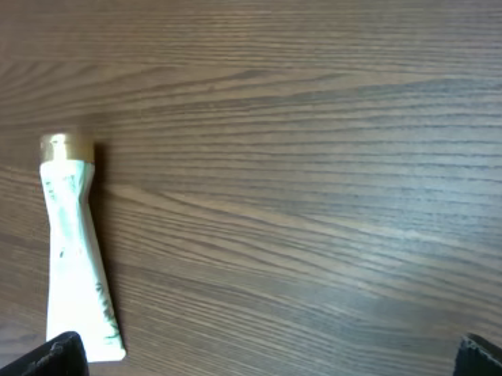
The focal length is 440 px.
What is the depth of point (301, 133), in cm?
37.4
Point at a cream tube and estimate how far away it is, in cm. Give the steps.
Position in the image: (79, 300)
Edge pixels: (53, 134), (88, 361)
Apparent size = sqrt((88 - 53)**2 + (361 - 134)**2) = 230 px
Actual size ~ 20.8 cm
Distance from the camera = focal length * actual size / apparent size = 440 * 20.8 / 230 = 39.8 cm
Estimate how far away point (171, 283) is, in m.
0.401
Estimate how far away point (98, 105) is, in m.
0.452
